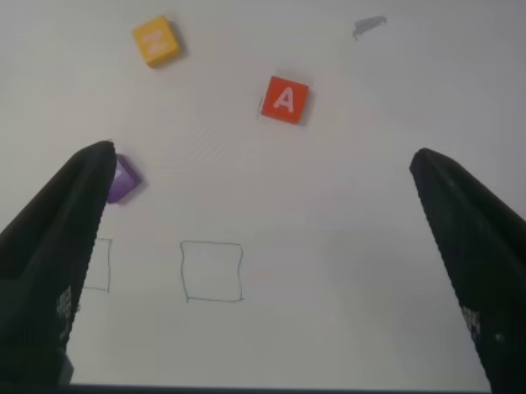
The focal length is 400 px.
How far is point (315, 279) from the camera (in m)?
0.32
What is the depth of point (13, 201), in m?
0.34
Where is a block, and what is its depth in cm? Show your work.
Location: (155, 40)
Endpoints: (147, 22), (166, 61)
Size in pixels = √((166 − 147)² + (61 − 22)²) = 43 px
True size ≈ 3.4 cm
Depth = focal length × true size ÷ size in pixels = 400 × 3.4 ÷ 43 = 31.6 cm
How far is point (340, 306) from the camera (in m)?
0.32
